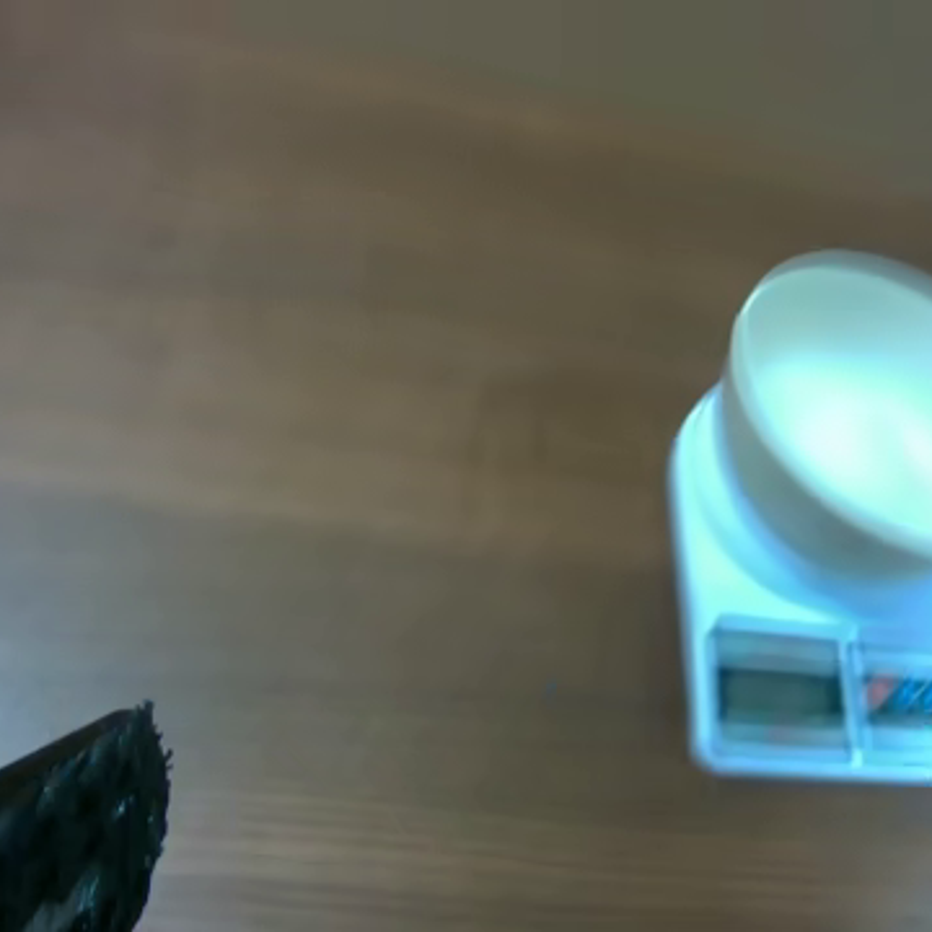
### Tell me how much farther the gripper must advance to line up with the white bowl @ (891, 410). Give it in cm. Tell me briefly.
Along the tool axis, the white bowl @ (891, 410) sits beyond the tool tip by 35.1 centimetres.

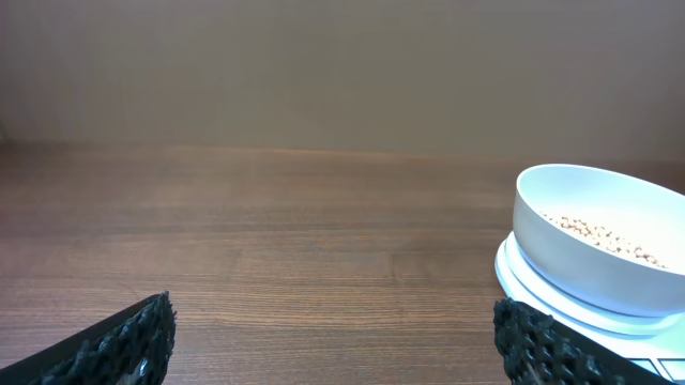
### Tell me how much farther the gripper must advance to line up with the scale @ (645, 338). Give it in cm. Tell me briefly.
Along the tool axis, the scale @ (645, 338) sits beyond the tool tip by 12.4 centimetres.

